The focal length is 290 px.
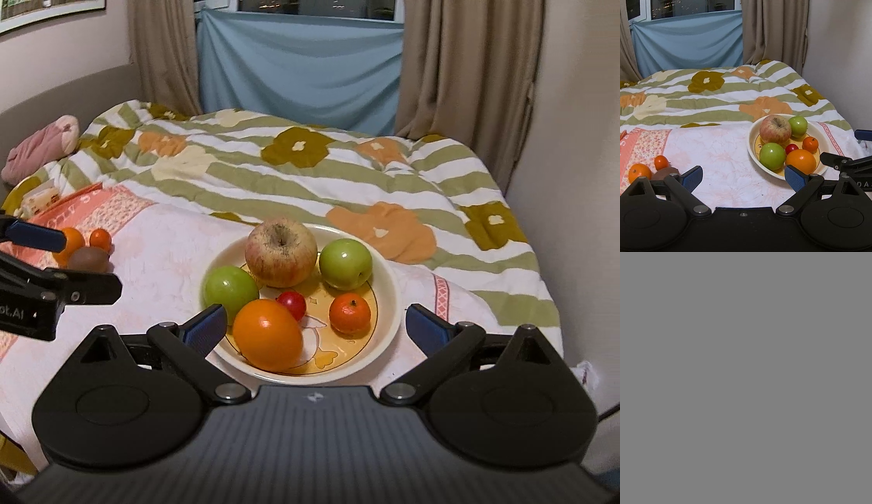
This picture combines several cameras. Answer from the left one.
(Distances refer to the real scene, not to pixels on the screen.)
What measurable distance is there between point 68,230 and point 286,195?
1.902 feet

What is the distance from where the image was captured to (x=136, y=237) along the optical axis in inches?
14.28

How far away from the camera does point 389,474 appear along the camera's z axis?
3.4 cm

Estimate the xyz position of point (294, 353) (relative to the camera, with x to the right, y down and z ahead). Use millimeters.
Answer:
(-15, 86, 209)

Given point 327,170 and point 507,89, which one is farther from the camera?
point 507,89

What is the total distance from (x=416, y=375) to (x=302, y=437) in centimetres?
3.4

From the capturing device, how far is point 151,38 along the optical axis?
115.6 cm

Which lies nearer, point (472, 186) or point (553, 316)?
point (553, 316)

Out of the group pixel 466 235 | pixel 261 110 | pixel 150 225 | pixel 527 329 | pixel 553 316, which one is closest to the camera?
pixel 527 329

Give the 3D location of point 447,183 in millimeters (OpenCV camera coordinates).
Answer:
(465, -195, 918)

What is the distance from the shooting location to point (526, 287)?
49.6 centimetres

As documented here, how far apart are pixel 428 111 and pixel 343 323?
3.528 feet

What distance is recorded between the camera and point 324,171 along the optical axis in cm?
85.4

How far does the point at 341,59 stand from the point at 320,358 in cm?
143.2

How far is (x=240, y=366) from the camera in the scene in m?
0.202

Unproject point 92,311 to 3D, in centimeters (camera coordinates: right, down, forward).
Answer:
(-25.6, 8.3, 25.6)

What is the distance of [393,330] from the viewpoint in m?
0.237

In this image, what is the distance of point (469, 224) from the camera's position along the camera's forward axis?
72.9cm

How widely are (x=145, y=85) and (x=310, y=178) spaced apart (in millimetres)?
1376

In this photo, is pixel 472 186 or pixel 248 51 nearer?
pixel 472 186

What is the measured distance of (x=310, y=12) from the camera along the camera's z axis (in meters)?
1.143

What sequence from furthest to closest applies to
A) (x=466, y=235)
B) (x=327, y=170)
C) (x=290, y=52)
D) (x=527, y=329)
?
(x=290, y=52) > (x=327, y=170) > (x=466, y=235) > (x=527, y=329)

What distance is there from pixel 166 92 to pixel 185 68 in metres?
0.196
